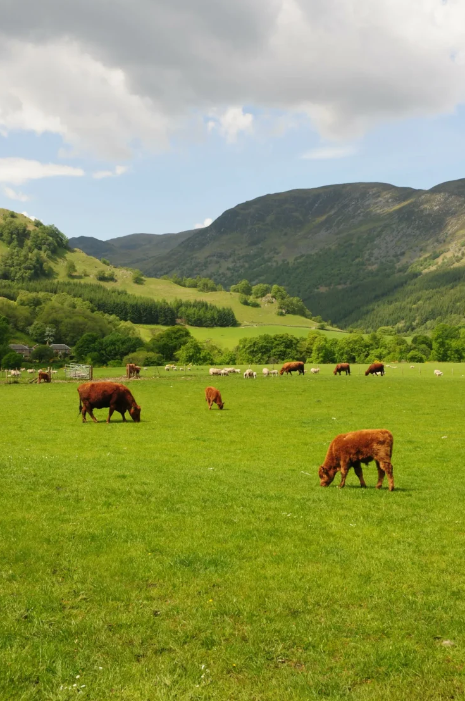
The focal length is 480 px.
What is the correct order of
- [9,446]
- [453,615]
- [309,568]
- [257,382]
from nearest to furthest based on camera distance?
1. [453,615]
2. [309,568]
3. [9,446]
4. [257,382]

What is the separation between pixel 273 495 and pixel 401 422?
68.7ft

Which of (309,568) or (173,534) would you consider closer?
(309,568)

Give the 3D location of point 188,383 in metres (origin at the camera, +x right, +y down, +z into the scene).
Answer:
(-6.04, 4.56, 64.99)

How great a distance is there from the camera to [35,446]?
24.1m

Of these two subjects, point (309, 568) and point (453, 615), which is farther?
point (309, 568)

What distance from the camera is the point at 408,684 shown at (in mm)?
6512

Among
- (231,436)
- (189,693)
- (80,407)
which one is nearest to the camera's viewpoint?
(189,693)

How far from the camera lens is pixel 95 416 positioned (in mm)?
35546

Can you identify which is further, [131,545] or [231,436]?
[231,436]

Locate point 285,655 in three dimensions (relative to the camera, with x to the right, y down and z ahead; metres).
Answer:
(0.81, 4.65, 7.16)

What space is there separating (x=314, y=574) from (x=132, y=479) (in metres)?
9.24

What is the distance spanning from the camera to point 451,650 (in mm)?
7205

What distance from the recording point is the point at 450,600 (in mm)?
8700

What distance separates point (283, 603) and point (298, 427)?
23.9 m

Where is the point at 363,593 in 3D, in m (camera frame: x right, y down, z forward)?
(2.49, 4.64, 8.98)

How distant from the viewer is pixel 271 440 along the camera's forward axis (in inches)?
1089

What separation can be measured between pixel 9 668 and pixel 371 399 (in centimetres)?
4377

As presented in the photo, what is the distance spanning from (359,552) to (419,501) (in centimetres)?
540

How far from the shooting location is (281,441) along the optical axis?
2707cm

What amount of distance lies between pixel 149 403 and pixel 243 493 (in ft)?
96.6

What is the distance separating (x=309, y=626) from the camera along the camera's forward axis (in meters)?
7.92

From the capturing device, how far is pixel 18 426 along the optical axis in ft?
99.0
